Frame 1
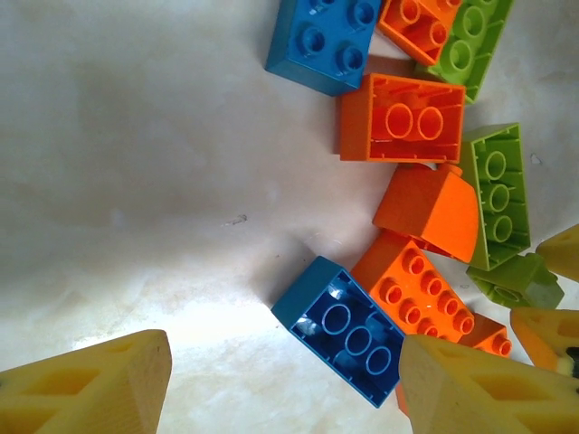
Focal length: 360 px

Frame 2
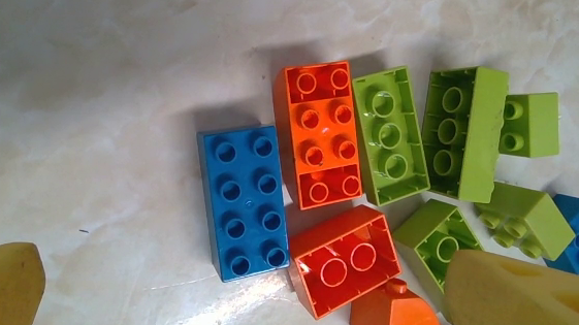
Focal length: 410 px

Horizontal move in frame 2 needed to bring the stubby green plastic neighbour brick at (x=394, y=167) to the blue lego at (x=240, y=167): left.
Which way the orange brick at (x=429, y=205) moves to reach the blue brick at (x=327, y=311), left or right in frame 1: left.
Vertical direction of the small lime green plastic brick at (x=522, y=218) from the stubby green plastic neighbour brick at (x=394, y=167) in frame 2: down
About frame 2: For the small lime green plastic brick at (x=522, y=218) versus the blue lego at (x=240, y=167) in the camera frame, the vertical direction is down.
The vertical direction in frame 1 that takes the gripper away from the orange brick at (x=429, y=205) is down.
